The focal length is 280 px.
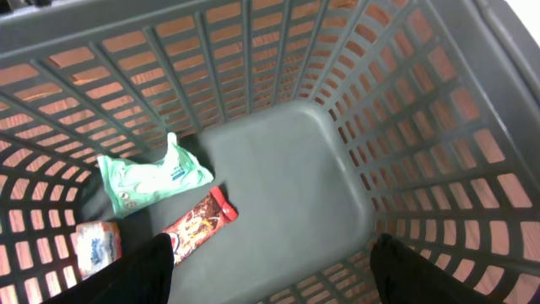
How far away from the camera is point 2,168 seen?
9.57 inches

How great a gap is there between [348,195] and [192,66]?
0.875 ft

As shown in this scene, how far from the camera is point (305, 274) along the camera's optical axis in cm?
35.4

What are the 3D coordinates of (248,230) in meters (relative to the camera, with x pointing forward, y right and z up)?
(0.365, -0.032, -0.104)

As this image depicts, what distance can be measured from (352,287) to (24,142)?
34.7 cm

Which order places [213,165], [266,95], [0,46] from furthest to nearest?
[213,165]
[266,95]
[0,46]

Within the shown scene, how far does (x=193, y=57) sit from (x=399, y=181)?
0.250 meters

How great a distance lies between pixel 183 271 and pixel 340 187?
0.237 metres

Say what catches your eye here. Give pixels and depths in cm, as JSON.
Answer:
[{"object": "grey plastic basket", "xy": [405, 127], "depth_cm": 26.9}]

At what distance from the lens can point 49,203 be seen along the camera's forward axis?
0.300 metres

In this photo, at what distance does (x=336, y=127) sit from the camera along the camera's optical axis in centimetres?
39.1

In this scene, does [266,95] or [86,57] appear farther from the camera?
[266,95]

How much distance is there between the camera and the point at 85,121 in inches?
9.84

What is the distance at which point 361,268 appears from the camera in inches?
12.68

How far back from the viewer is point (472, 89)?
0.636 feet

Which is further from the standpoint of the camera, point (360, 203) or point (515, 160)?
point (360, 203)

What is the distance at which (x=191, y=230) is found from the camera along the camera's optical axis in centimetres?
34.1

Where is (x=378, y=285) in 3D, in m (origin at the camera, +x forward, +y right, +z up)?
(0.090, 0.035, -0.044)
